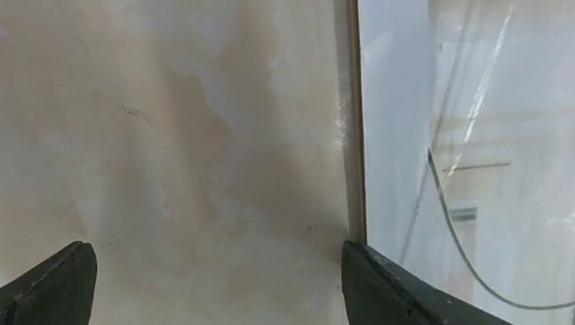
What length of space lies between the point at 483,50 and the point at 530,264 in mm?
60

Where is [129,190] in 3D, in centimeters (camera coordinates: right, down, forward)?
(-4.5, 0.8, 14.5)

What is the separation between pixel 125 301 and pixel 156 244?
2.2cm

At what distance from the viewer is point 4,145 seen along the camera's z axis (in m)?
0.140

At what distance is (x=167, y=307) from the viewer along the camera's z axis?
0.509 feet

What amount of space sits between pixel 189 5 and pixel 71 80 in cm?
3.8

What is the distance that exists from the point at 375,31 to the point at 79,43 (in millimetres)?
75

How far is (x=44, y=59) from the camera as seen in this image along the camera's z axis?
0.134 meters

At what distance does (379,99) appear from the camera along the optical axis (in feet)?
0.452

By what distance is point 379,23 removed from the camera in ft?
0.436

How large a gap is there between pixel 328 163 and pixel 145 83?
53 mm

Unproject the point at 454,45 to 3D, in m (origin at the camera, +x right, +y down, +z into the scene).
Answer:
(0.040, -0.028, 0.135)

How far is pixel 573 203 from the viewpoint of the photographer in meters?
0.146

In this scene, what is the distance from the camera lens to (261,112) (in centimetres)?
13.9

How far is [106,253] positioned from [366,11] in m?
0.098

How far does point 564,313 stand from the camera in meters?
0.155

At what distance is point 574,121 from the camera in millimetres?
140

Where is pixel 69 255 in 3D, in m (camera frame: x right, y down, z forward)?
(-0.055, 0.023, 0.127)
